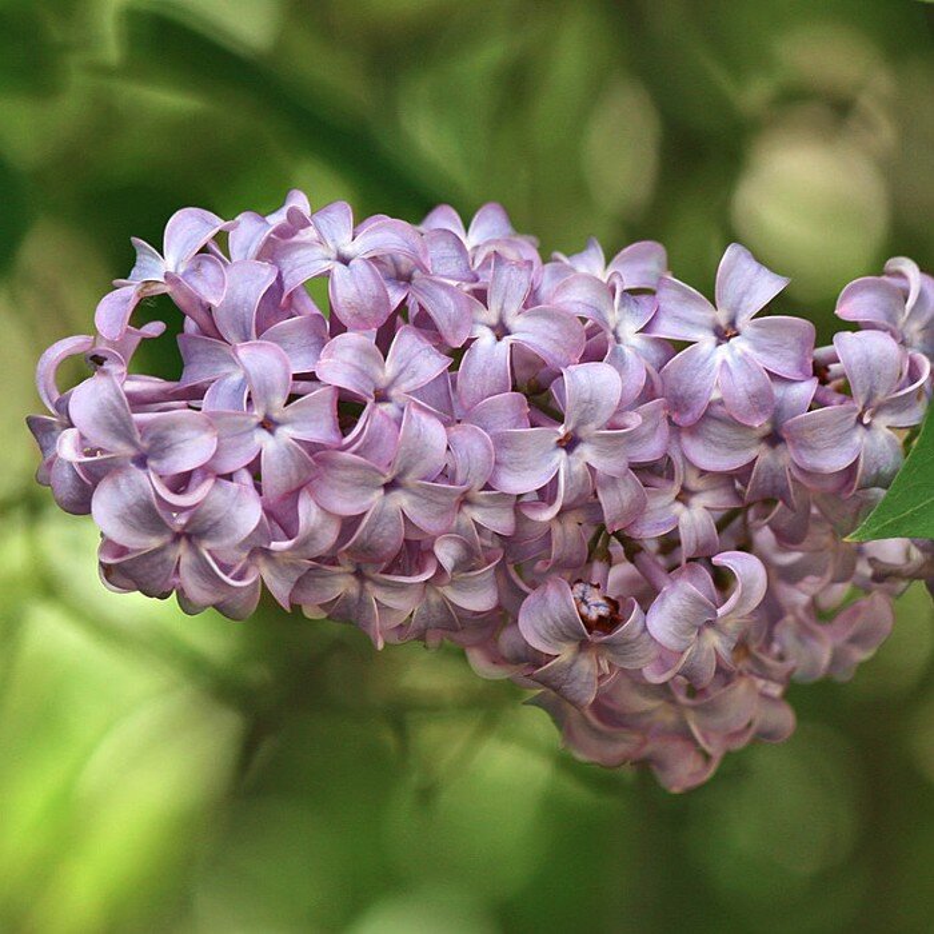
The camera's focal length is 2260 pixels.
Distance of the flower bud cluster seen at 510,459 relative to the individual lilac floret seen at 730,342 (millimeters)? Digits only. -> 26
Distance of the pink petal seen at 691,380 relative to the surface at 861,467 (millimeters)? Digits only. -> 19
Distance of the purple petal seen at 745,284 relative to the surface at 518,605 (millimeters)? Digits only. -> 40
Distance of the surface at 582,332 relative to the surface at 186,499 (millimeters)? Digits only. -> 43
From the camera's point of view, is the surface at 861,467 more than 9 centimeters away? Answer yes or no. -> Yes.
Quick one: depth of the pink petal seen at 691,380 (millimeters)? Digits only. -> 222
